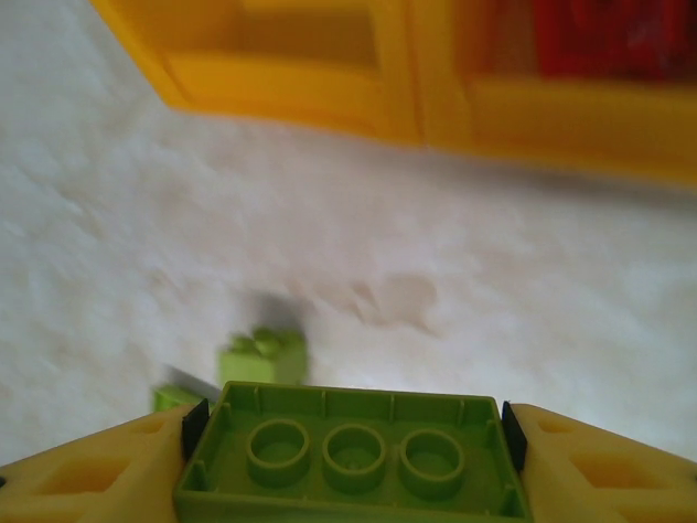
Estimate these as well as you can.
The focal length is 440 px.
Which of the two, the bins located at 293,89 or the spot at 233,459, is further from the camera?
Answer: the bins located at 293,89
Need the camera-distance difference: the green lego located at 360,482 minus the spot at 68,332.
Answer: -226 mm
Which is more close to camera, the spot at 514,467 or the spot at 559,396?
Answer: the spot at 514,467
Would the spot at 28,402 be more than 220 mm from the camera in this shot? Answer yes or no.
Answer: yes
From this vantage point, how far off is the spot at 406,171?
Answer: 184 mm
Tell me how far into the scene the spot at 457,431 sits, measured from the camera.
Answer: 87 mm
